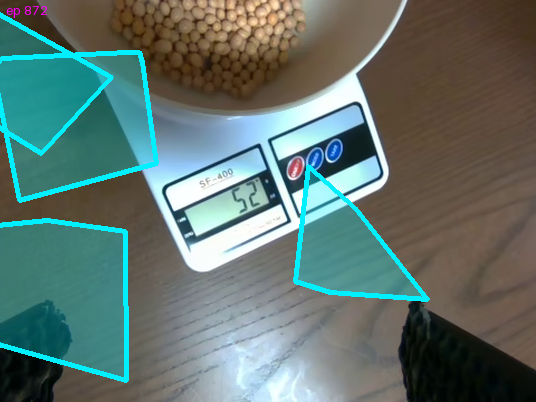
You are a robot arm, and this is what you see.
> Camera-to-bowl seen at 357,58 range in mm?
157mm
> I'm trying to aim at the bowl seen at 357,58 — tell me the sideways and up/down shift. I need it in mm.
53mm right; 59mm up
